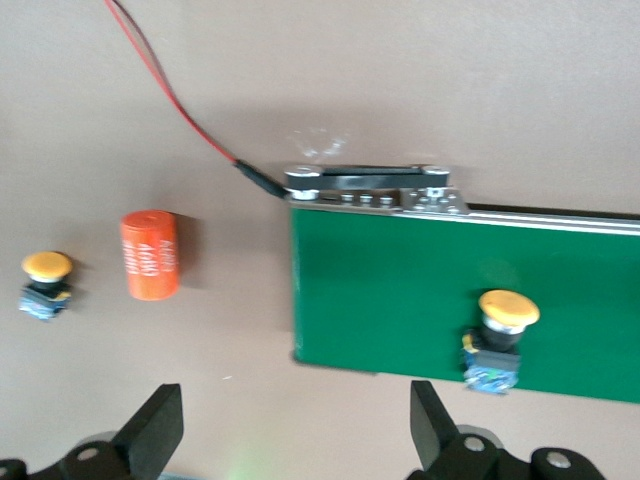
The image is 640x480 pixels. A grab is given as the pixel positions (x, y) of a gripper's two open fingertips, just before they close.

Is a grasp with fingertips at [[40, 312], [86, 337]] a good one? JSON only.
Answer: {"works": false, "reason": "misses"}

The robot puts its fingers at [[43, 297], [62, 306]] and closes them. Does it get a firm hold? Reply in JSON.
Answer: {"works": false, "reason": "too_narrow"}

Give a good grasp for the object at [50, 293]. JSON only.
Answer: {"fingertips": [[33, 246], [68, 312]]}

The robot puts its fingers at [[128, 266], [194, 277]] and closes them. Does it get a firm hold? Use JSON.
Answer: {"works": true}

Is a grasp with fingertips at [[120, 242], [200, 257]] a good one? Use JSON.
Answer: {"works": true}

